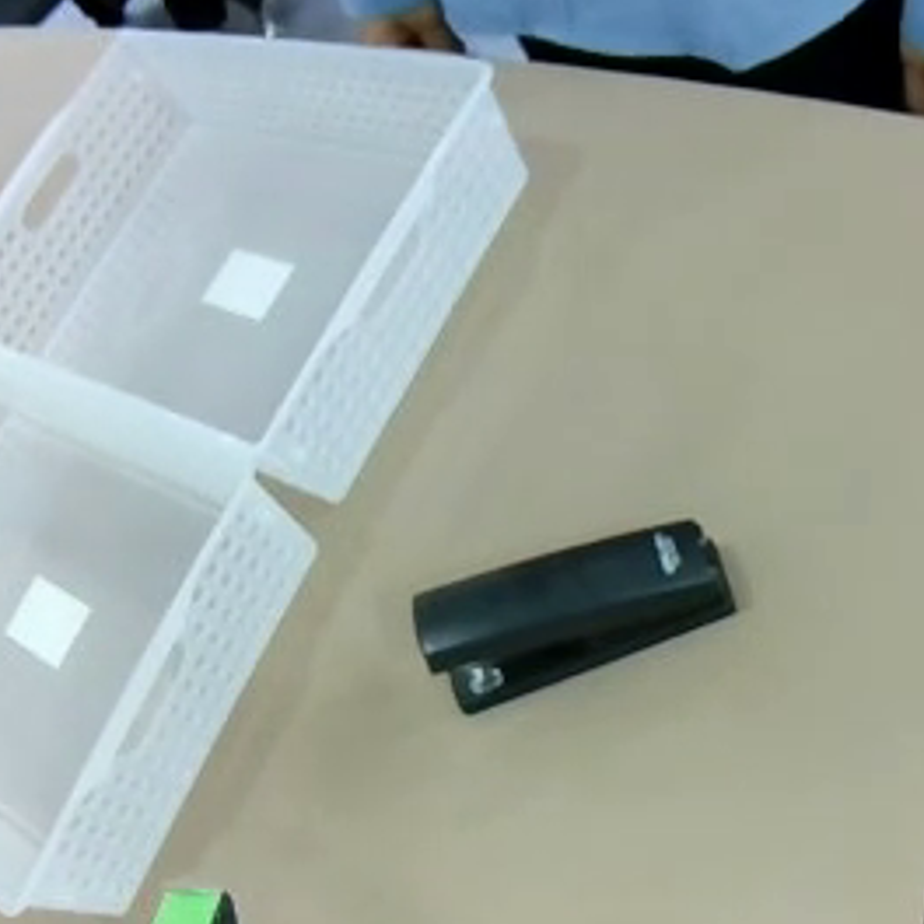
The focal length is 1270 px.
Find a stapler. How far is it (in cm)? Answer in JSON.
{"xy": [572, 614], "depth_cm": 46.3}
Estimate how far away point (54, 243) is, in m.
0.691
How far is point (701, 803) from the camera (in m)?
0.462
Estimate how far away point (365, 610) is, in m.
0.551
